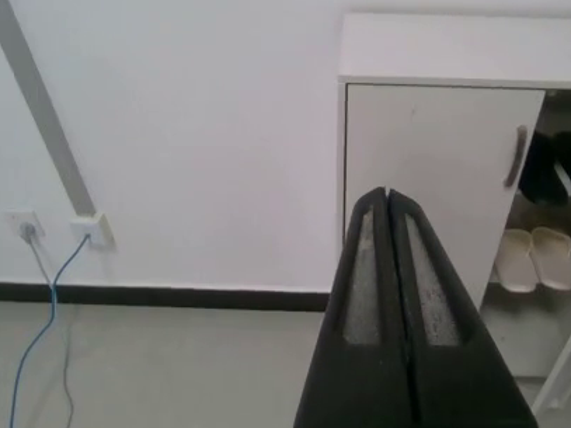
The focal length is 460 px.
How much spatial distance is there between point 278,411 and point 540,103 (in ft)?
2.869

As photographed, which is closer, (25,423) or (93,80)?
(93,80)

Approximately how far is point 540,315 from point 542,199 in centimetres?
49.1

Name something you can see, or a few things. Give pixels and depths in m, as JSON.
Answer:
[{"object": "cabinet", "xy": [521, 51], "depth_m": 0.600}]

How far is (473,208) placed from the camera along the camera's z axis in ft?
2.152

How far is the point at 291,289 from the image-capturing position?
124.5 centimetres

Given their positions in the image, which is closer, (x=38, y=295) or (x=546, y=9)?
(x=546, y=9)

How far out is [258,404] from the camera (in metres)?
1.101

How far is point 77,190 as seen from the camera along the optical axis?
3.597 feet

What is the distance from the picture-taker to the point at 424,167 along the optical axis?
61.8cm

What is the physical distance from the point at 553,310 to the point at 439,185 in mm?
626

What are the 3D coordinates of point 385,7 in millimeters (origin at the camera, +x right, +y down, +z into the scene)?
(169, -348, 770)

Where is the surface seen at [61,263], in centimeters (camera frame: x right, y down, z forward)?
(-57.3, 12.9, 128.1)

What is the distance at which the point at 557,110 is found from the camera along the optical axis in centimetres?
83.8

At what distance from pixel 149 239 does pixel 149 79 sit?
42.2 centimetres

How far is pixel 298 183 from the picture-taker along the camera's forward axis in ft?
3.355

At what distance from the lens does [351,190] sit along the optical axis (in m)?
0.646

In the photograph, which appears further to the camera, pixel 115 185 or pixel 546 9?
pixel 115 185
